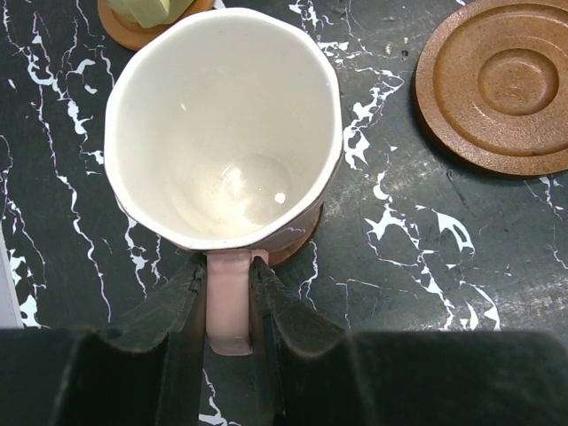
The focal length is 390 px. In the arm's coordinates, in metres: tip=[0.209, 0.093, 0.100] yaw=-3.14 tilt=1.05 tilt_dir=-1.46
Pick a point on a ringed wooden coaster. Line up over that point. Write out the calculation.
Ringed wooden coaster: at (516, 71)
Where the gripper would land: (227, 262)
Error right in the picture ~ 0.152 m
Error up in the picture ~ 0.111 m
Picture right, in the arm's axes = (cos(yaw), sin(yaw)) = (cos(-3.14), sin(-3.14)) = (-1.000, -0.002)
Picture up, in the arm's axes = (-sin(yaw), cos(yaw)) = (0.002, -1.000)
Move = error right * picture right + error up * picture up = 0.152 * (-1.000, -0.002) + 0.111 * (0.002, -1.000) = (-0.152, -0.111) m
Goal = tip + move = (0.209, 0.093) + (-0.152, -0.111) = (0.057, -0.018) m
Distance to move = sqrt((-0.152)**2 + (-0.111)**2) = 0.188 m
Already lined up (within 0.02 m)? 0.188 >= 0.02, so no
